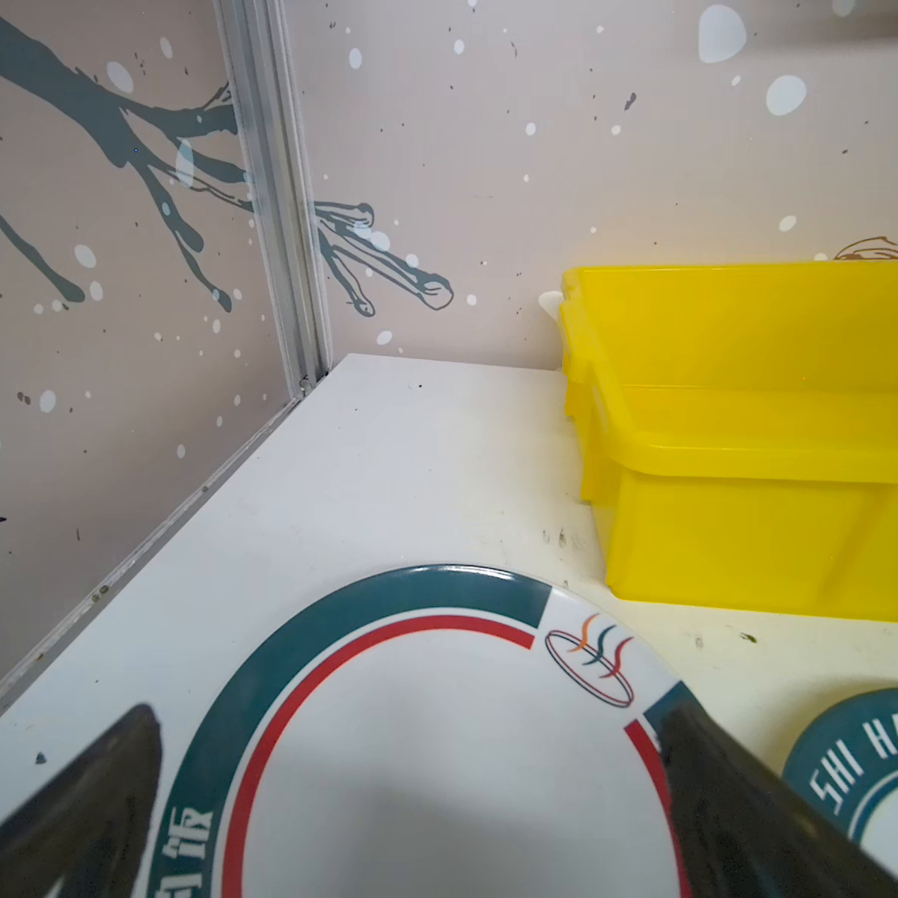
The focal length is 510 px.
**Question:** In photo terms, if a rope tied to the yellow bin at 892,491 is pulled leftwards, does the yellow bin at 892,491 move toward the centre or away from the centre?
**Answer:** Toward the centre.

**Question:** Of the two sideways gaps around the yellow bin at 892,491, is the gap to the left border the smaller one?
**Answer:** No.

